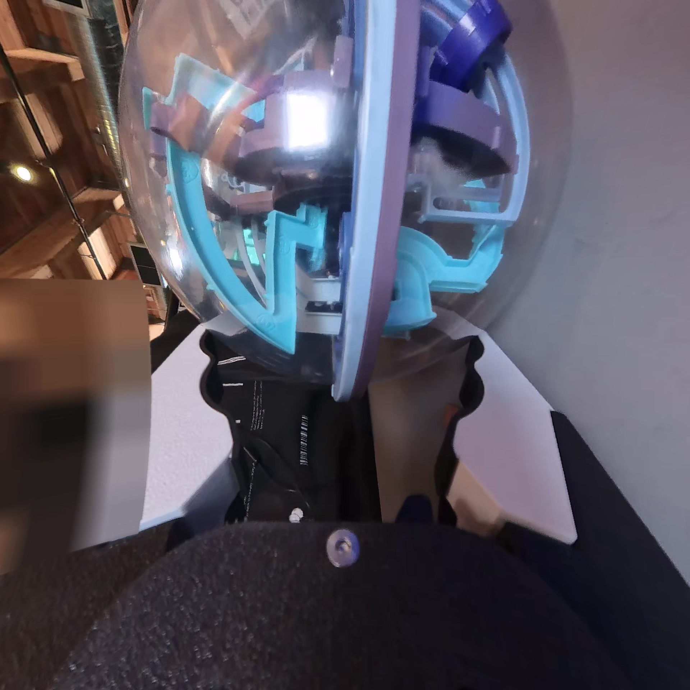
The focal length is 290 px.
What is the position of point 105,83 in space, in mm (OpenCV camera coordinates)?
(-2225, -2432, 2689)

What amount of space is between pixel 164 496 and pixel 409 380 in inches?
7.23

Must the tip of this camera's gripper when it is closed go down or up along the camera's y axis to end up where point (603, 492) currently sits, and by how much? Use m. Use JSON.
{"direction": "down", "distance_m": 0.046}

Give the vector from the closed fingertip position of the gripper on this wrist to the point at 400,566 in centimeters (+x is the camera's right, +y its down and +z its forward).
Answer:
(0.9, 5.1, -10.5)

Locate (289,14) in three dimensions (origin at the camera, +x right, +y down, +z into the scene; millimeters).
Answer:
(-12, -74, 65)

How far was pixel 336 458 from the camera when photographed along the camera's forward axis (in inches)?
10.71

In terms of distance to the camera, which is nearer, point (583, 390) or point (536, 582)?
point (536, 582)

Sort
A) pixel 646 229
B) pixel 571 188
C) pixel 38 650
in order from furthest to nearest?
pixel 571 188
pixel 646 229
pixel 38 650

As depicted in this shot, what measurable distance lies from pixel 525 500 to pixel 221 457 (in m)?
0.068

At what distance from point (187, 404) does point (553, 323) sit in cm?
12.9

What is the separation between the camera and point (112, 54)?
2.608 meters

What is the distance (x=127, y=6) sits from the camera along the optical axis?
3.637 metres

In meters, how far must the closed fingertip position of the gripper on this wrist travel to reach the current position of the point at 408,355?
0.055

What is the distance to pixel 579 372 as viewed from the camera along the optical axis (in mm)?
97

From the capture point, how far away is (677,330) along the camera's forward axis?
0.074m

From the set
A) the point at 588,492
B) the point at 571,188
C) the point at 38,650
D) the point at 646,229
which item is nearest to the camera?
the point at 38,650

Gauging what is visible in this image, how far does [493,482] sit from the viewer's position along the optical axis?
0.064 metres

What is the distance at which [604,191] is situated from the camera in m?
0.097

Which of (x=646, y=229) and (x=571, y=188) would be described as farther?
(x=571, y=188)

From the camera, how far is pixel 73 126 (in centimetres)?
327.7

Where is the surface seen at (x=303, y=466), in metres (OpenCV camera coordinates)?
(-0.038, 0.111, 0.266)

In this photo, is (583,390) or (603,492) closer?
(603,492)

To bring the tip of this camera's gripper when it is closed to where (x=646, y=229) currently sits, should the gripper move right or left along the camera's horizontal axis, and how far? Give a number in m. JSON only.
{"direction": "right", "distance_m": 0.087}

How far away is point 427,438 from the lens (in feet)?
0.609

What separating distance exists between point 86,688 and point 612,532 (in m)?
0.086

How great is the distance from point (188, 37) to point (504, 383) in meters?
0.127

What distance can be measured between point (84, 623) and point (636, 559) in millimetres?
92
